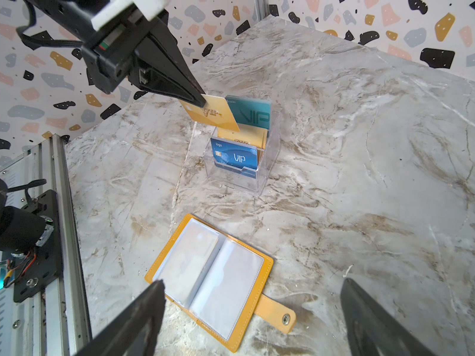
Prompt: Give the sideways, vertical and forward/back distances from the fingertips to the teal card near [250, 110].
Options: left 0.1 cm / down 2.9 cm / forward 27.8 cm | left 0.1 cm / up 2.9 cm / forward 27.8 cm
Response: left 0.1 cm / up 2.9 cm / forward 27.8 cm

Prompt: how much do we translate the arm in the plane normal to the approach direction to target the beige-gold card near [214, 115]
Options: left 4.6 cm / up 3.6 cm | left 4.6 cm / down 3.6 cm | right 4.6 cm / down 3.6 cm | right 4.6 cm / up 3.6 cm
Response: left 4.6 cm / up 3.6 cm

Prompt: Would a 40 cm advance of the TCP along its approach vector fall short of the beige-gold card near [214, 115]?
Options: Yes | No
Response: No

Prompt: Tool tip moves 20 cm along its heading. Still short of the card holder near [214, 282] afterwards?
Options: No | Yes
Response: No

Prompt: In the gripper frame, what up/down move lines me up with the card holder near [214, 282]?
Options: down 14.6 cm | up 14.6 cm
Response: down 14.6 cm

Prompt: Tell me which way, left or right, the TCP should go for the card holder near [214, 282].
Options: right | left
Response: left

